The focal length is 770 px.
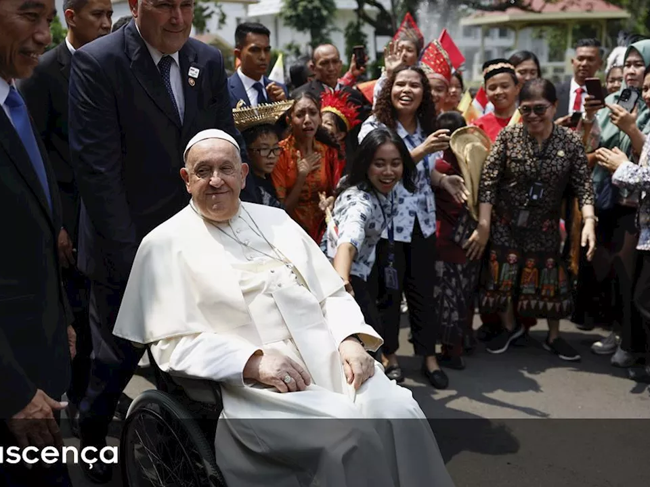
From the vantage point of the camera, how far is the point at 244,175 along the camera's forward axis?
3140 millimetres

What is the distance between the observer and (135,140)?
10.7ft

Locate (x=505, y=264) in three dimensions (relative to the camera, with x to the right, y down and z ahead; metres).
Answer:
(1.26, 0.15, 5.45)

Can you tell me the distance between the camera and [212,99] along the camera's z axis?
11.6 ft

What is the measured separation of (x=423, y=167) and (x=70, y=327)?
2.95 m

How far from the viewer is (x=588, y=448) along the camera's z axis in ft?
13.3

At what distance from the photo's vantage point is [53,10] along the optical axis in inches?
81.6

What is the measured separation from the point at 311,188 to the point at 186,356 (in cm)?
236

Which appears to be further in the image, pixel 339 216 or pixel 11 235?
pixel 339 216

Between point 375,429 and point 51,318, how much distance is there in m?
1.12

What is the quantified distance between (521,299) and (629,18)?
97.8 feet

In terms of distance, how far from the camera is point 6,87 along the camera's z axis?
2019 mm

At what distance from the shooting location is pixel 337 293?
3.12 meters

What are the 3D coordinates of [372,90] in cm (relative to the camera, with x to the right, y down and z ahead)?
(44, -142, 715)

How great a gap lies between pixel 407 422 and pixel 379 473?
0.22 m

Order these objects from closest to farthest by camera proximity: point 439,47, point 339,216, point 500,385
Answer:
point 339,216 < point 500,385 < point 439,47

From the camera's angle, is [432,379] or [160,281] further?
[432,379]

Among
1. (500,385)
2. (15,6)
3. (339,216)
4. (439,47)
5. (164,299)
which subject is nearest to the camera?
(15,6)

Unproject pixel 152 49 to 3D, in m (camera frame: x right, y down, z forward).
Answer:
(-0.75, -0.84, 3.28)

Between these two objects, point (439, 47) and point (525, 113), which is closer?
point (525, 113)

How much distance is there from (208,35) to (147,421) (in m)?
36.3

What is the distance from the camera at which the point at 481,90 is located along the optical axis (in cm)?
748

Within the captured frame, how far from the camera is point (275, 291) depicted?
2.92 m
